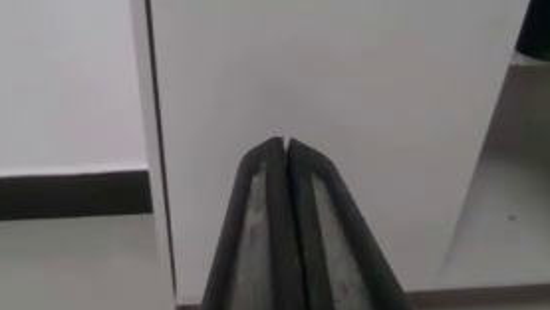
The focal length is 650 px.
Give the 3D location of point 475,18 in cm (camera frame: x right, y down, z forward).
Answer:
(12.1, -8.2, 40.9)

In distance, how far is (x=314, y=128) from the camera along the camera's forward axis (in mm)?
440

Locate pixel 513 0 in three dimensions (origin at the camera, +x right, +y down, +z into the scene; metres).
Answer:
(0.142, -0.092, 0.406)

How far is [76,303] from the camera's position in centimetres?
69.8

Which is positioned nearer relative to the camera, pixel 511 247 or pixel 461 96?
pixel 461 96

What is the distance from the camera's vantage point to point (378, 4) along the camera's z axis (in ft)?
1.283

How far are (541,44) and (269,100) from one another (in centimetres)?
23.0

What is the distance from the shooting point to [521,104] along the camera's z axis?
2.552 feet

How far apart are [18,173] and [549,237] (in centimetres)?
57.3

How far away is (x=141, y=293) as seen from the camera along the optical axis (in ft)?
2.332

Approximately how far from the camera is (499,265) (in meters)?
0.614

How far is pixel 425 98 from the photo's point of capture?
44.0cm

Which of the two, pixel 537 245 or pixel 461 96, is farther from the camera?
pixel 537 245

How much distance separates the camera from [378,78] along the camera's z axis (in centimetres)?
42.4

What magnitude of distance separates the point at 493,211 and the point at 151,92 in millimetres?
406

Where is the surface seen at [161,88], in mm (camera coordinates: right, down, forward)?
(-69, -40, 398)

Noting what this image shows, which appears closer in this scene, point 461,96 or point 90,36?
point 461,96

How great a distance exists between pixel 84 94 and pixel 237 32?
0.360 metres

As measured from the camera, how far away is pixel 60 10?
2.078 feet

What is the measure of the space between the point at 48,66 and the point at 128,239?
223 millimetres

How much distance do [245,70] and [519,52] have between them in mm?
241
